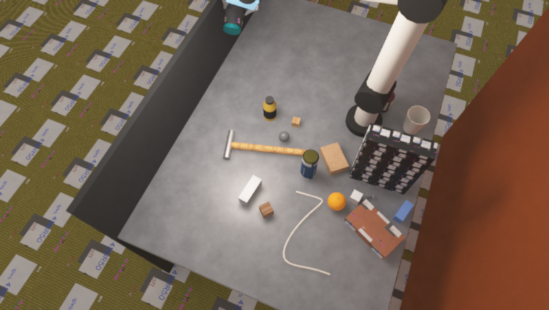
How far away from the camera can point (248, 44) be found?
1573mm

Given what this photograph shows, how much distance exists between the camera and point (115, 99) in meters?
2.278

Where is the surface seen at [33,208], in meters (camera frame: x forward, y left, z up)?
(1.970, 1.271, -0.282)

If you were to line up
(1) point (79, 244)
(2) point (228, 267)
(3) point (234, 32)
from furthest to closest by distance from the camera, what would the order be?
(1) point (79, 244), (3) point (234, 32), (2) point (228, 267)

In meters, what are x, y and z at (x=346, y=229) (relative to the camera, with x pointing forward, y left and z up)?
(1.220, -0.236, -0.245)

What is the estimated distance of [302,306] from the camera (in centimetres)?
111.6

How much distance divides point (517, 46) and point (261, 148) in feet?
3.598

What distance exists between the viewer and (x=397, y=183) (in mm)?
1213

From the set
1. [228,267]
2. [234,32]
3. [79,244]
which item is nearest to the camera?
[228,267]

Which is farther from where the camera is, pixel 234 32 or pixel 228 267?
pixel 234 32

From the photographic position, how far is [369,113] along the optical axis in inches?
50.28

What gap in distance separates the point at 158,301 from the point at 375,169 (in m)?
1.228

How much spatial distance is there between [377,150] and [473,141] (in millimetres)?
736

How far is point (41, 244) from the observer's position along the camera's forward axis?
1.885 metres

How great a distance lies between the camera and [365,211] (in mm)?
1208

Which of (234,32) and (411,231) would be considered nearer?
(234,32)

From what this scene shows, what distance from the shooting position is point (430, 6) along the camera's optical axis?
0.822m

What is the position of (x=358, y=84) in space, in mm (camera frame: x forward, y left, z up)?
(1478, -332, 279)

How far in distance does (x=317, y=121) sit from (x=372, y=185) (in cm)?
31.2

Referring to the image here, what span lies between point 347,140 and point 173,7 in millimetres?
1874

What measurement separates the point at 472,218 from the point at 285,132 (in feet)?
2.343

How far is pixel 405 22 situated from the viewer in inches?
35.85
